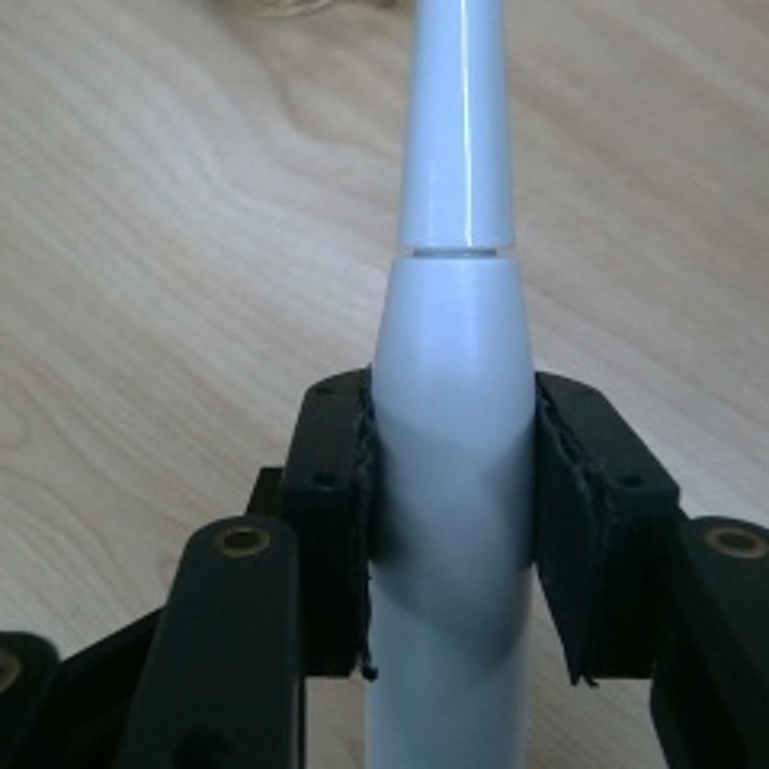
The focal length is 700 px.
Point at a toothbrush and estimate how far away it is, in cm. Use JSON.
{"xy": [453, 392], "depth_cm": 8.6}
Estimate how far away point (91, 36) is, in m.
0.22
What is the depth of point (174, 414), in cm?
19.1
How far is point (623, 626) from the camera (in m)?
0.08
